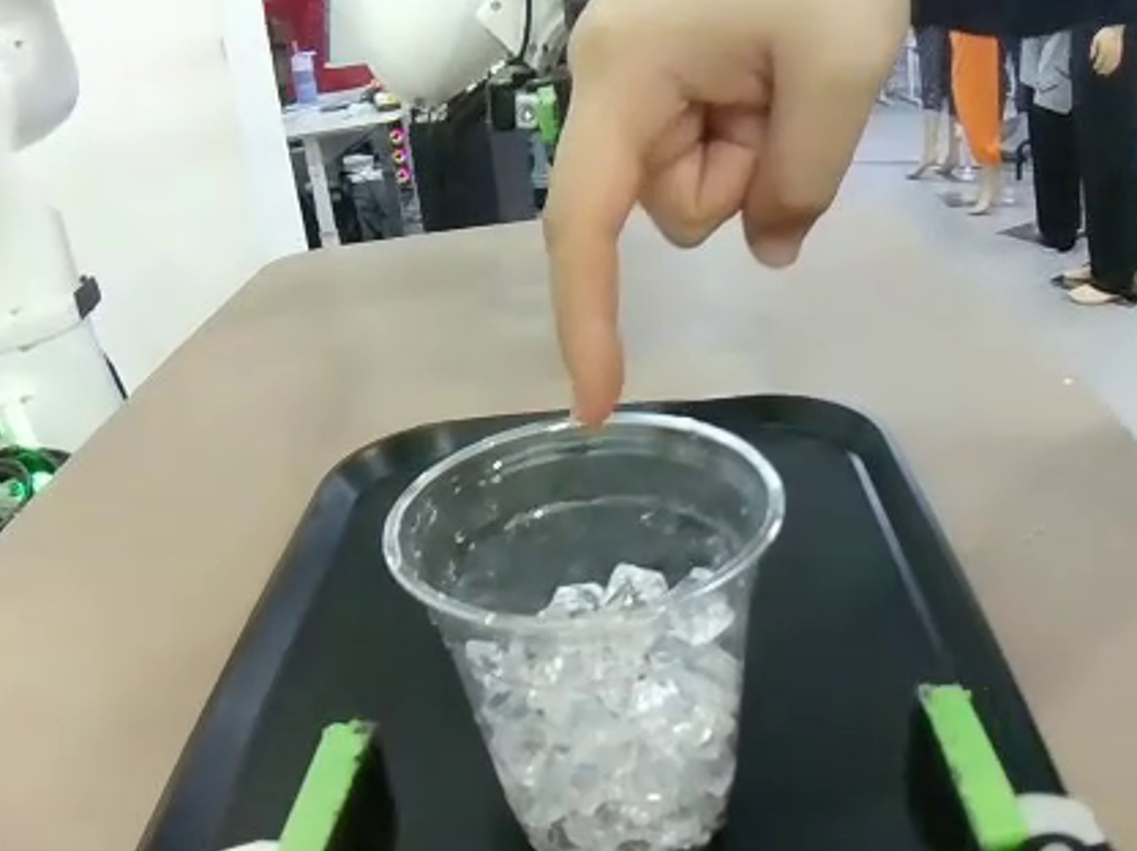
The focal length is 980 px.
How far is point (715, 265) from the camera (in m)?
0.719
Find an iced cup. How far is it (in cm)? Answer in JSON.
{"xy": [579, 560], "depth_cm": 26.2}
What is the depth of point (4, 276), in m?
0.683
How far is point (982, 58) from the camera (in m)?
3.522
